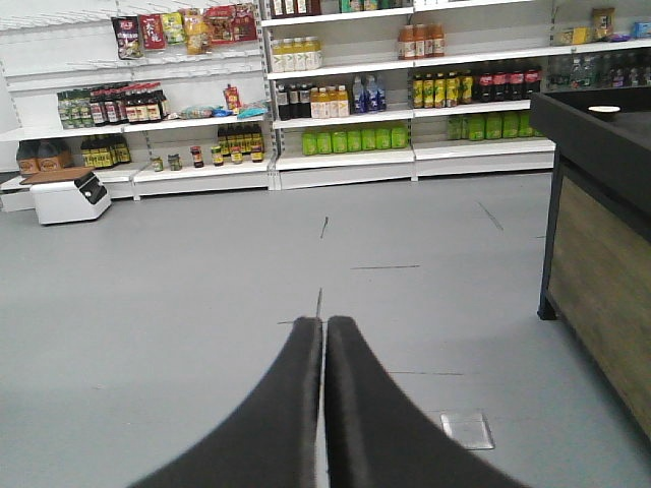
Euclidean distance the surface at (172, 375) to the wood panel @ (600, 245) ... 1.31 m
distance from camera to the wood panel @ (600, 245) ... 1.28 m
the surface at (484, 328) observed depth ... 1.72 m
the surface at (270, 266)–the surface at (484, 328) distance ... 1.02 m
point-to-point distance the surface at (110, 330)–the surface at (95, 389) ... 0.35 m
